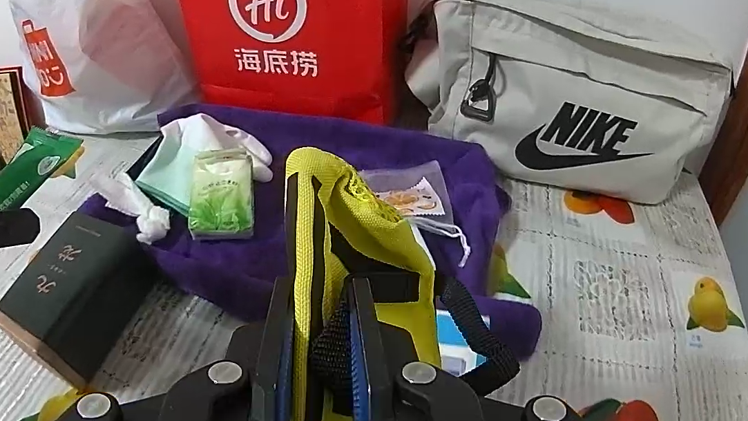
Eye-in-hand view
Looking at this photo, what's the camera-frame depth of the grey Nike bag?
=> Roughly 329 mm.
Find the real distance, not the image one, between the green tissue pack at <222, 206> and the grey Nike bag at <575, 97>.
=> Roughly 326 mm.
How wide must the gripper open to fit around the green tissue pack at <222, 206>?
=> Roughly 54 mm.
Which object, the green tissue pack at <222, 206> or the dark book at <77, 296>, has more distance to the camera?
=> The green tissue pack.
